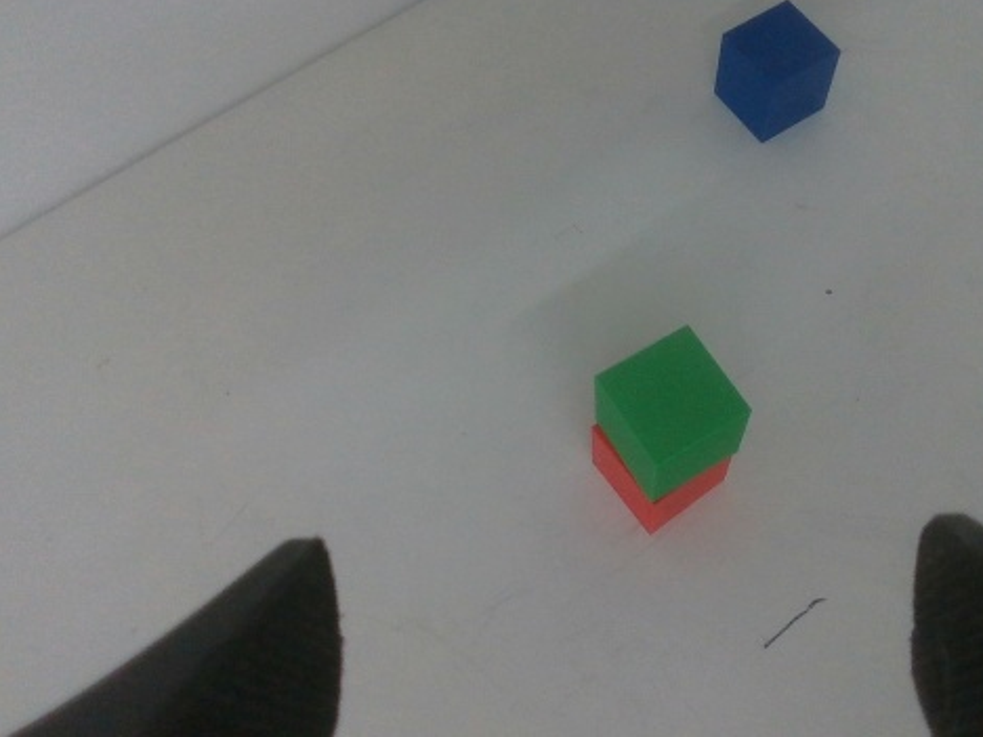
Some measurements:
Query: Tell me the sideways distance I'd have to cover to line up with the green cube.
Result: 2.5 centimetres to the right
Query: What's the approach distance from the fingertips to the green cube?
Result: ~26.6 centimetres
